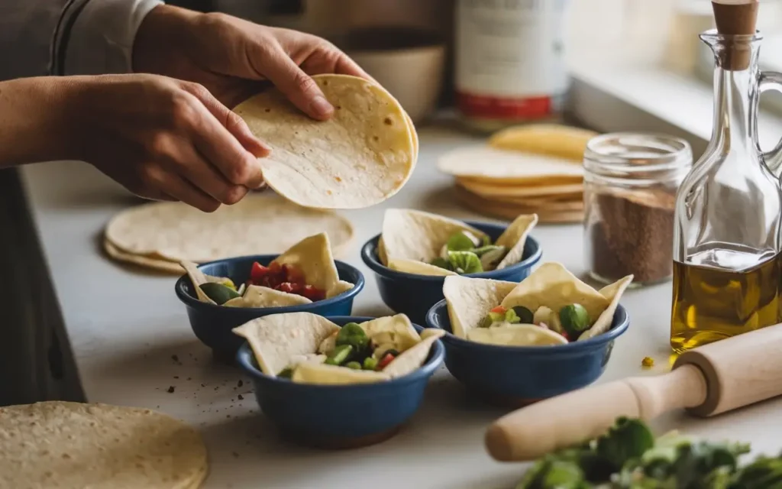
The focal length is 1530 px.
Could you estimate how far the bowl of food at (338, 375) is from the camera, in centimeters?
Depth: 78.9 cm.
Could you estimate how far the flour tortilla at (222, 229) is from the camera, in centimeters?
Depth: 116.9 cm.
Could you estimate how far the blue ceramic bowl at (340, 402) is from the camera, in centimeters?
Depth: 78.8 cm.
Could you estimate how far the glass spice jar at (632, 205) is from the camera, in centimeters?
Depth: 99.8 cm.
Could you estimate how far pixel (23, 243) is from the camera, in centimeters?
Depth: 128.6 cm.
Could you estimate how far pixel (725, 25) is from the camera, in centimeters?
Depth: 85.0 cm.
